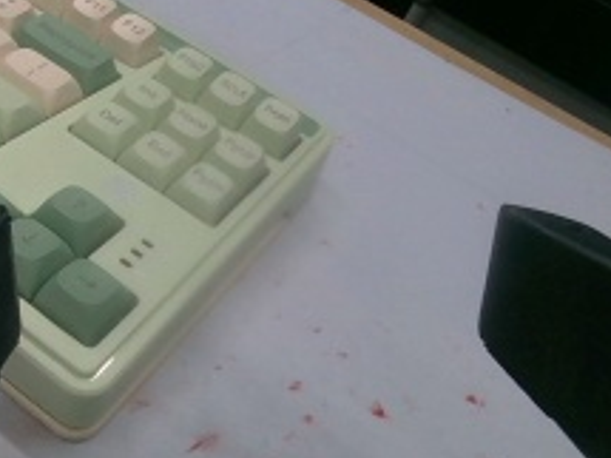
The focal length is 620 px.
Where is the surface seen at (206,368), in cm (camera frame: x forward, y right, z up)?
(18.0, -2.9, -4.1)

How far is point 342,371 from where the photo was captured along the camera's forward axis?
0.20 meters

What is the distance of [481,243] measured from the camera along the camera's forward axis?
29.9cm

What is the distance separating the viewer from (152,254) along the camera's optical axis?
16.8 cm

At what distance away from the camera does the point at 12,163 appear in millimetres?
169

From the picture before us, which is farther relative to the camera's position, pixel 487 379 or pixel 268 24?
pixel 268 24

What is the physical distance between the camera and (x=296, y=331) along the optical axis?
0.21m

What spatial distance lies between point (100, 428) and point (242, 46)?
9.72 inches

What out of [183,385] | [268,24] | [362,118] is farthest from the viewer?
[268,24]

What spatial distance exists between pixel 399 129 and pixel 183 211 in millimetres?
192

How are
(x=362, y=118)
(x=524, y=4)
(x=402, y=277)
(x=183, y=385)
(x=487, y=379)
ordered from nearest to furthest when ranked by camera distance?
1. (x=183, y=385)
2. (x=487, y=379)
3. (x=402, y=277)
4. (x=362, y=118)
5. (x=524, y=4)

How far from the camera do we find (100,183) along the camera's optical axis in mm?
178

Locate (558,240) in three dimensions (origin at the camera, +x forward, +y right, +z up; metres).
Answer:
(0.090, 0.034, -0.002)

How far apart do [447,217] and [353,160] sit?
0.05 m

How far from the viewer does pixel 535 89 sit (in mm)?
1698

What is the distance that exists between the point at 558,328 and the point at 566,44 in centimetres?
171.8

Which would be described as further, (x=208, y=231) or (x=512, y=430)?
(x=512, y=430)

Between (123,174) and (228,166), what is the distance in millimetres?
34

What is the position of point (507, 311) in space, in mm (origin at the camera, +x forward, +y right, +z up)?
(99, 30, -12)

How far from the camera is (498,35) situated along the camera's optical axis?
5.445 ft

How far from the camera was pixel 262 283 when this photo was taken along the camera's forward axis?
216 mm

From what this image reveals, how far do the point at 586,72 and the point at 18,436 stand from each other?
1746 mm

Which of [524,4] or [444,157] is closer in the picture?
[444,157]
